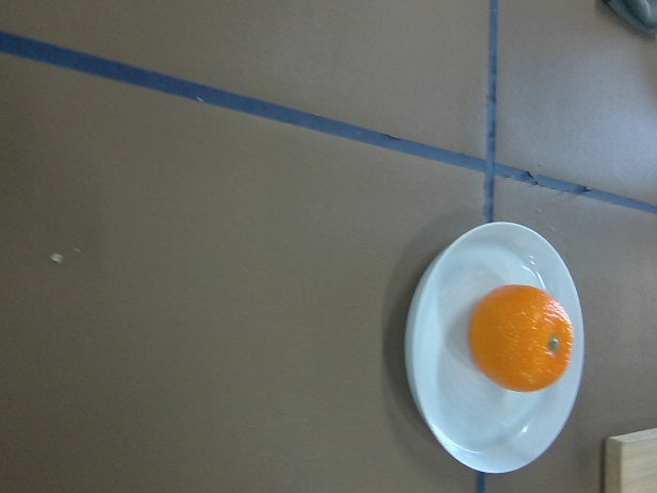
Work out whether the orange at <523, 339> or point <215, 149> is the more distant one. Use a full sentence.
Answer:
Out of the orange at <523, 339> and point <215, 149>, the one further from the camera is the orange at <523, 339>.
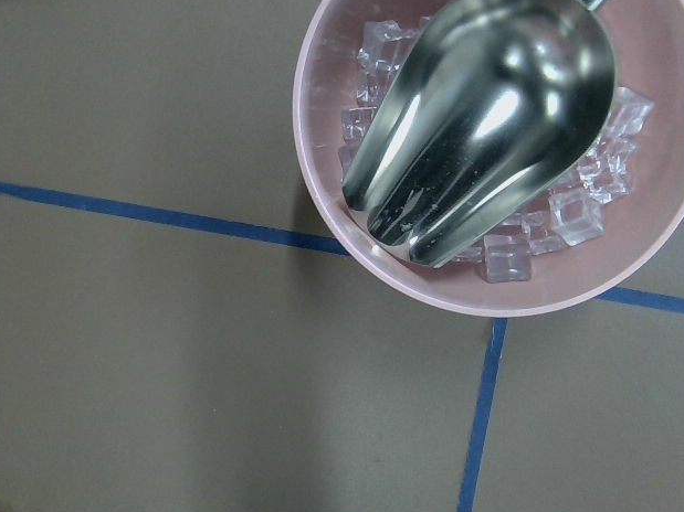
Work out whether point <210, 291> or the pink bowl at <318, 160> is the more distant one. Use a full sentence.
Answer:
Out of point <210, 291> and the pink bowl at <318, 160>, the one further from the camera is point <210, 291>.
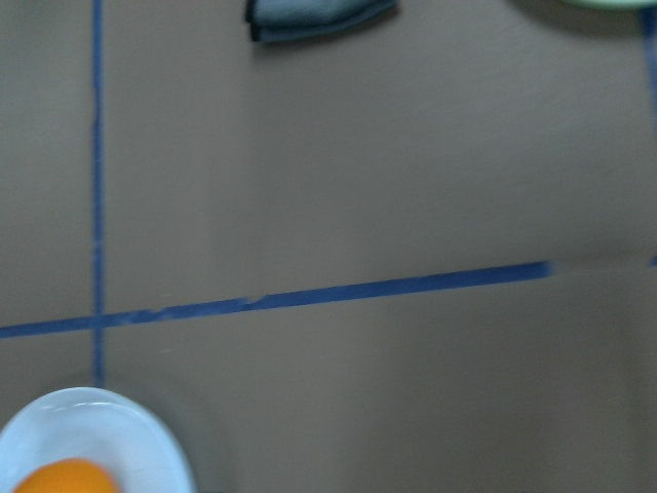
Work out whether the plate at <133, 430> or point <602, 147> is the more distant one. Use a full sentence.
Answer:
Out of the plate at <133, 430> and point <602, 147>, the one further from the camera is the plate at <133, 430>.
